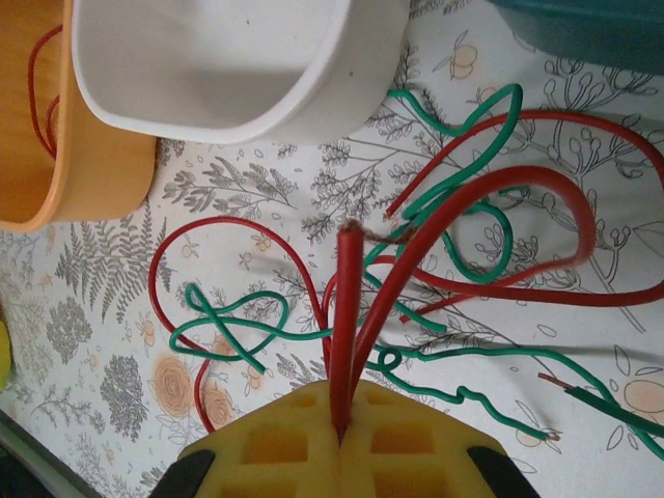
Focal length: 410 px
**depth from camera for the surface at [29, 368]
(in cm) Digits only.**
37.5

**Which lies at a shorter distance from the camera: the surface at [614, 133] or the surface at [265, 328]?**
surface at [614, 133]

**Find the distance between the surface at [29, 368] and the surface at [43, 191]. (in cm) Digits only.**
17.8

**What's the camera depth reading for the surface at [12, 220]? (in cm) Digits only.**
24.7

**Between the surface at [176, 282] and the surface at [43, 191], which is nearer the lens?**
surface at [176, 282]

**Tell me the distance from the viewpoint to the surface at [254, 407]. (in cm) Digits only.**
22.7

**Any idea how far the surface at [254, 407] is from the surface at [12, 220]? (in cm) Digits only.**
18.8

